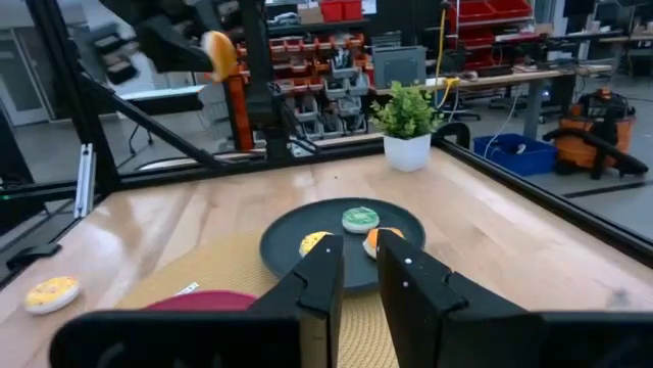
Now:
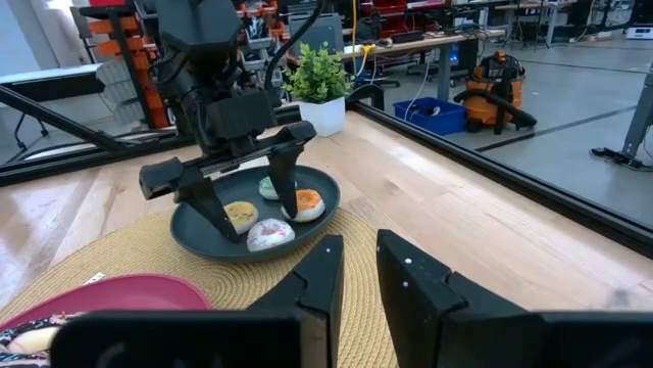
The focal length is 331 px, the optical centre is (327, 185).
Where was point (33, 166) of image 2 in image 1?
[148, 175]
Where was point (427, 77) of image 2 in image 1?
[512, 112]
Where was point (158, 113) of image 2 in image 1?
[244, 132]
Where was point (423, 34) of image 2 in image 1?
[512, 68]
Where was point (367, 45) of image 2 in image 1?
[451, 78]
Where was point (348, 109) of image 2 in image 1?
[432, 146]
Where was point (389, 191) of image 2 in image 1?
[476, 238]
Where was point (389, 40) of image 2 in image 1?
[474, 73]
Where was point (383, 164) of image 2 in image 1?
[469, 207]
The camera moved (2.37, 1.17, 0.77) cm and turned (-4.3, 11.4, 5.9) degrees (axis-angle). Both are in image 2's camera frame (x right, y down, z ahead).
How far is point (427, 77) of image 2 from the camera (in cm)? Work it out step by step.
Match in image 1: (512, 112)
Lens distortion: small
Without the rotation = (512, 112) rotated by (4.3, -11.4, -5.9) degrees = (427, 78)
Disparity in y = 78 − 77 = 1 px, too small to triangulate
Depth by eye ≈ 358.4 cm
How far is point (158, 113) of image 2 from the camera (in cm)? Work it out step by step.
Match in image 1: (244, 132)
Lens distortion: small
Without the rotation = (244, 132) rotated by (4.3, -11.4, -5.9) degrees = (160, 114)
Disparity in x = 160 − 158 = 2 px, too small to triangulate
Depth by eye ≈ 232.8 cm
